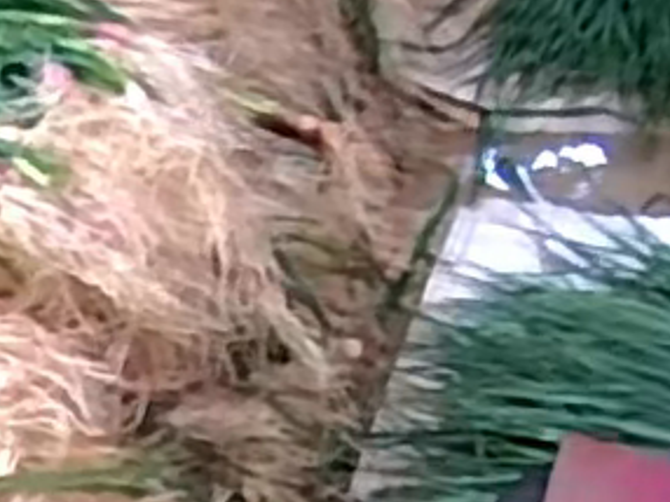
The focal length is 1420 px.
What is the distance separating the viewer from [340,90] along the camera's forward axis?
137.2 cm

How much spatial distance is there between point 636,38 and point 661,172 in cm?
16.4

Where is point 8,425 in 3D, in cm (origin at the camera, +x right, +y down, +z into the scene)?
(-14.7, 7.9, 65.7)

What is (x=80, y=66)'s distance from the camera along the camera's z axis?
0.875m

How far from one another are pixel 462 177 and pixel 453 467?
1.759ft

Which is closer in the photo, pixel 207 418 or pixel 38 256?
pixel 38 256

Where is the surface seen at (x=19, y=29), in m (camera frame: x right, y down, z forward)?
(-0.222, -0.157, 1.024)

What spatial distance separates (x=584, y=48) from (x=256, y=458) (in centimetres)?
92.5

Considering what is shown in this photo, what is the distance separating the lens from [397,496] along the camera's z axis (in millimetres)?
1104

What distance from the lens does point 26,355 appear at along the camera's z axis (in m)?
0.676

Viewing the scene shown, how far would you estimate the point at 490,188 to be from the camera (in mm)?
1473

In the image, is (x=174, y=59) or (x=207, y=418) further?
(x=174, y=59)

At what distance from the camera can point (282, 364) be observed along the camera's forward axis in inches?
36.49

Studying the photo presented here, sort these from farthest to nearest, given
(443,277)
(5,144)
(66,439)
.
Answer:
(443,277), (5,144), (66,439)

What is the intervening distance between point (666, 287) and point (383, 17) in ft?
1.599

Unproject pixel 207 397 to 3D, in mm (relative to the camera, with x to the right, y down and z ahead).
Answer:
(-76, 88, 865)

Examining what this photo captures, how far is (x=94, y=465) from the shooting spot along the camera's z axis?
26.91 inches

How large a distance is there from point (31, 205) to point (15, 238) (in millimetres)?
21

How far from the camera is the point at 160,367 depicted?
805 mm

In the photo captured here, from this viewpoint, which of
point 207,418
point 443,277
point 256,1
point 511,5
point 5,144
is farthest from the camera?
point 511,5

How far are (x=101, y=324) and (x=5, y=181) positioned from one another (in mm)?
89

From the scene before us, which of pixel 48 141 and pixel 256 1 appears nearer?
pixel 48 141

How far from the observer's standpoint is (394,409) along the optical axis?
3.973 ft
